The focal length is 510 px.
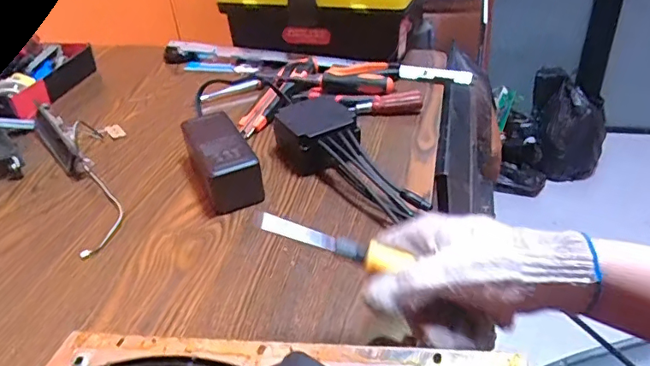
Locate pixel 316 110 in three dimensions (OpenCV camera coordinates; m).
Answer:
(-0.009, -0.083, 0.590)

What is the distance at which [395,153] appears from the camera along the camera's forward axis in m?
0.593

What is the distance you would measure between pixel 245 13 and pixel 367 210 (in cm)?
43.6

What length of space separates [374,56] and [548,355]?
1.643 ft

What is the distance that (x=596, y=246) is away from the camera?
0.319 meters

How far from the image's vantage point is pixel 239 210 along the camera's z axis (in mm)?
513

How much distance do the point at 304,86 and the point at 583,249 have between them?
45.2 centimetres

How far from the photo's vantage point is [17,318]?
41.7 centimetres

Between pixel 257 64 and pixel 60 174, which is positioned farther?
pixel 257 64

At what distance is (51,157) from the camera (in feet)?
2.031

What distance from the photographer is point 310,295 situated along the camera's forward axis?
0.417 meters

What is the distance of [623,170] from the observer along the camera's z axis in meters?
1.754

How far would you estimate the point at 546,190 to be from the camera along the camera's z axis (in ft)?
5.482

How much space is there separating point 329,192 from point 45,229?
11.35 inches

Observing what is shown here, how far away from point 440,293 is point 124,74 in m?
0.707

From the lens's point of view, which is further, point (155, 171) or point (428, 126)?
point (428, 126)

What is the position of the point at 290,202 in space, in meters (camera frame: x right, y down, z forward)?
(-0.036, 0.020, 0.532)

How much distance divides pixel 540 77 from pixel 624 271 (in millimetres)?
1451

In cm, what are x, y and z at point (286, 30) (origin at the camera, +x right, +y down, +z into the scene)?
(-5.8, -23.3, 77.8)

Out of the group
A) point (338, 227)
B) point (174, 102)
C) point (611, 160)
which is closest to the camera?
point (338, 227)

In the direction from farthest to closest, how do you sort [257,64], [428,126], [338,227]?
[257,64] > [428,126] > [338,227]

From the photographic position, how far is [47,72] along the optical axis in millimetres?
769

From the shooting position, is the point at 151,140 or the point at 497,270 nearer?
the point at 497,270
